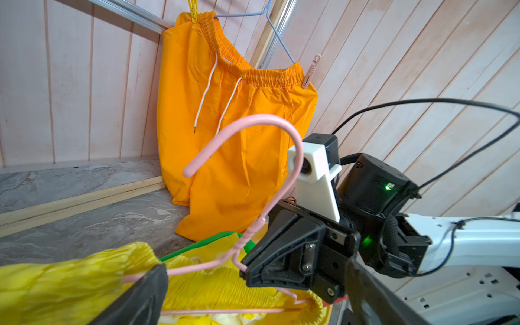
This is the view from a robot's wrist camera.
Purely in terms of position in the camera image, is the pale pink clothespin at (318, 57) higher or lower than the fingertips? higher
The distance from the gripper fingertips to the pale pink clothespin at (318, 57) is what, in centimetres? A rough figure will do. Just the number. 42
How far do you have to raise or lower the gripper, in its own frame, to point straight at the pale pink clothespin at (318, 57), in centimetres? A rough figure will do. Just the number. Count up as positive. 11
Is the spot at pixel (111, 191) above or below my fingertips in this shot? above
